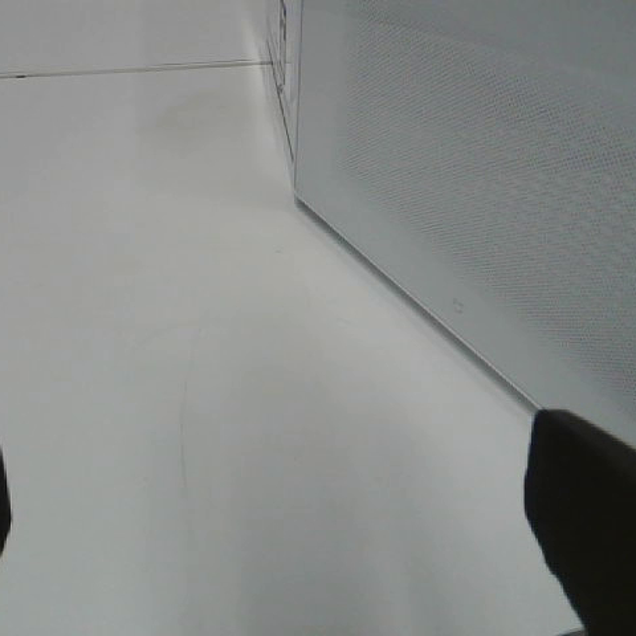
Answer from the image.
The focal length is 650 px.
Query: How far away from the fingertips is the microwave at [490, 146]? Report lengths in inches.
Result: 11.3
